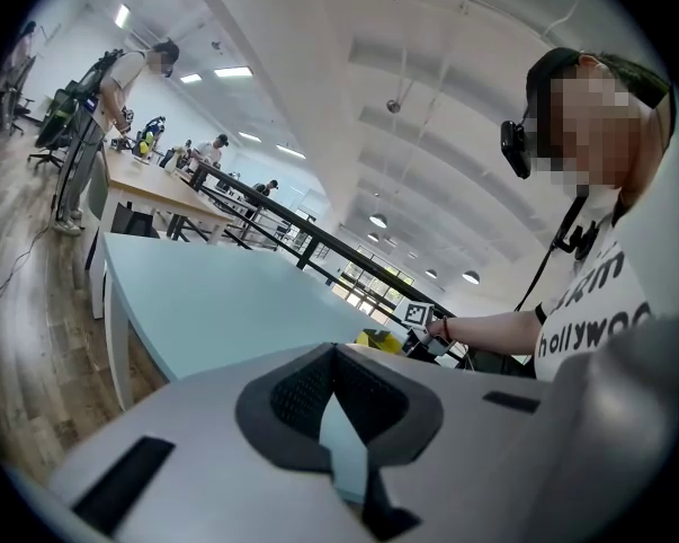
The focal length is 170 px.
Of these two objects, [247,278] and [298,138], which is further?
[298,138]

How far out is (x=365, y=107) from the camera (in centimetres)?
255.2

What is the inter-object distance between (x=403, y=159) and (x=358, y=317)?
13.222 feet

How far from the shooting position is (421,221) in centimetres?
499.3

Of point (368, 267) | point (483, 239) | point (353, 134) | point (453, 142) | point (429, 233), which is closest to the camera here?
point (368, 267)

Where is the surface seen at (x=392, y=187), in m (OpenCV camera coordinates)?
(1.539, -2.408, 4.490)

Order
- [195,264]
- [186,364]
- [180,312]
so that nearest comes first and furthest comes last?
[186,364], [180,312], [195,264]

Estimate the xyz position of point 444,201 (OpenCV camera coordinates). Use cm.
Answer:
(261.1, -172.3, 367.5)

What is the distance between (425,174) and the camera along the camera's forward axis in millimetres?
3365

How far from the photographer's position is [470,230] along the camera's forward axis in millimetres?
3858

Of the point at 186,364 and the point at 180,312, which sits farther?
the point at 180,312

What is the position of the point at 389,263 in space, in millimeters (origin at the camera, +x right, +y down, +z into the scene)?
(2067, -346, 6967)

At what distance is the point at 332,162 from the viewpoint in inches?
135.04

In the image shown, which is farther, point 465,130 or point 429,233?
point 429,233

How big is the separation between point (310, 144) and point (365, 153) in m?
2.14

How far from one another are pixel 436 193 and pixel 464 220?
1035 millimetres

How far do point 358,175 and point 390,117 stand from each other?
2480 millimetres

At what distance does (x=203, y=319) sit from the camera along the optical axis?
0.752 feet

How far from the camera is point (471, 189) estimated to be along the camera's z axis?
113.35 inches

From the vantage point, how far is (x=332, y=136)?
108.35 inches

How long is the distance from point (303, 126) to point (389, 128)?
1828 mm

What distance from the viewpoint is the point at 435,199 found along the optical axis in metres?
3.86

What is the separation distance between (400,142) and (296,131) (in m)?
2.29
